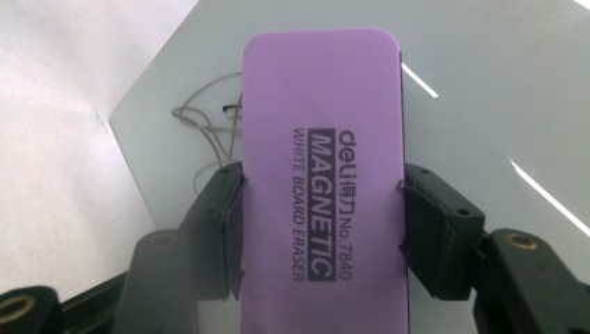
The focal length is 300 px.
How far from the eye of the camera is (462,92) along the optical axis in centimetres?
10.9

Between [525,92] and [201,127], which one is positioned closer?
[525,92]

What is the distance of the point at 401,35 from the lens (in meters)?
0.120

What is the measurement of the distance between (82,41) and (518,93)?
279 millimetres

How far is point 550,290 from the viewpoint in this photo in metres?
0.050

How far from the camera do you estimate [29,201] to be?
0.146 metres

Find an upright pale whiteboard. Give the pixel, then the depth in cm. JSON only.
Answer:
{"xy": [486, 105], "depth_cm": 10.6}

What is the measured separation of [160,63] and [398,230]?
16.5 cm

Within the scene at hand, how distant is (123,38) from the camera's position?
0.834 ft

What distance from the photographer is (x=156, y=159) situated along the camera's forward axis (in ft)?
0.566

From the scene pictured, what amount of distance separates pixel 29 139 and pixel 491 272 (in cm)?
21.4

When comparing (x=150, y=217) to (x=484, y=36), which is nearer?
(x=484, y=36)

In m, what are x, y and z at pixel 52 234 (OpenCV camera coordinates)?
(-0.114, 0.032, 0.142)

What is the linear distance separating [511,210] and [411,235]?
0.049m

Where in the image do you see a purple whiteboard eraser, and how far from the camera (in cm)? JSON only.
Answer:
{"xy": [323, 173], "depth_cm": 7.9}

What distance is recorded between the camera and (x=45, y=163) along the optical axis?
0.160m

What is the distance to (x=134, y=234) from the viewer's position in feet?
0.525

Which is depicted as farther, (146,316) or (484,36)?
(484,36)

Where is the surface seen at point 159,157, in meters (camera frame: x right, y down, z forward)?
(-0.077, -0.005, 0.171)
